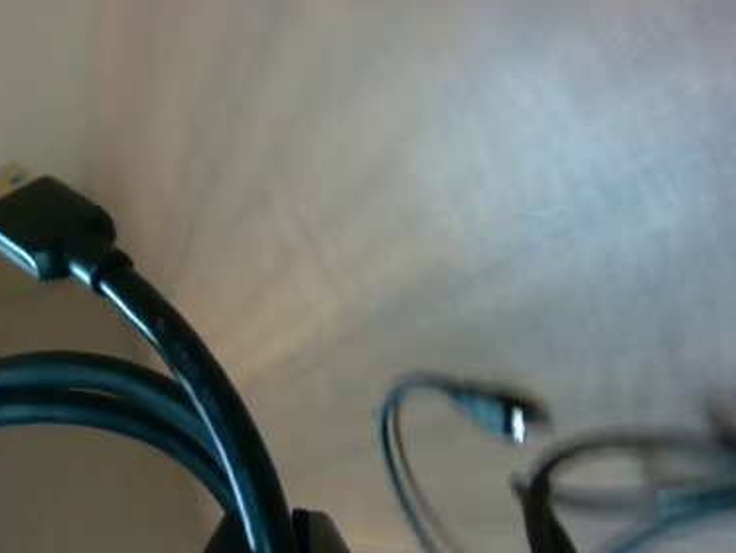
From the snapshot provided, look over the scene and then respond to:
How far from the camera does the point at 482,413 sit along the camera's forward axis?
0.966ft

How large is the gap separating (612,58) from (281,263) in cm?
26.3

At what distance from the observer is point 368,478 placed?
1.345ft

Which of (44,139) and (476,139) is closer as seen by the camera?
(476,139)

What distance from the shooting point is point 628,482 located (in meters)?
0.239

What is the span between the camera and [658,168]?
0.199 m

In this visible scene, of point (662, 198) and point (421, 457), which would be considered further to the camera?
point (421, 457)

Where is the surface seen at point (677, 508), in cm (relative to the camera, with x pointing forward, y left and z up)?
(22.5, -10.3, -7.8)

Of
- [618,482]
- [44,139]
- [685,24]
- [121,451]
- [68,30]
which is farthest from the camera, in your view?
[121,451]

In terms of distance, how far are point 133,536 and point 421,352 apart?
2.325ft

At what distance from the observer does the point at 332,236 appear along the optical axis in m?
0.358

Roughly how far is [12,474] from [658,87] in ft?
2.989

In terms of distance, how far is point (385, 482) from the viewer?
39.0cm

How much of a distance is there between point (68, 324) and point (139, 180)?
37.1 cm

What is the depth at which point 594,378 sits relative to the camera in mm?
238

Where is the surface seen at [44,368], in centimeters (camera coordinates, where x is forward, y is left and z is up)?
(9.5, 5.1, -1.4)

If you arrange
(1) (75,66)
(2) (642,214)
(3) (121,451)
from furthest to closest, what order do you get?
(3) (121,451) → (1) (75,66) → (2) (642,214)

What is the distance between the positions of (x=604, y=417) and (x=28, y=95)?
66.5cm

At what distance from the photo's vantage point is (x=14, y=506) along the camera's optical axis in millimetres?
810

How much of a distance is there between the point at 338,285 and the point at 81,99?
50.7 centimetres

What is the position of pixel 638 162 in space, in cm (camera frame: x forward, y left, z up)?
(20.2, -7.9, 3.3)

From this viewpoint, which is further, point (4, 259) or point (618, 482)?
point (4, 259)

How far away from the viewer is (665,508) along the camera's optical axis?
229 millimetres
